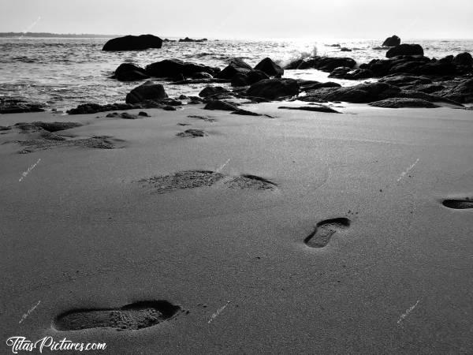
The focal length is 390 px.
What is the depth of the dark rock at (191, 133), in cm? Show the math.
Edge pixels: (176, 133), (207, 135)
Physical size: about 29.4 cm
Size in the image = sqrt((207 - 176)^2 + (135 - 133)^2) = 31 px
Distance from the camera = focal length * physical size / size in the image = 390 * 29.4 / 31 = 369.9 cm
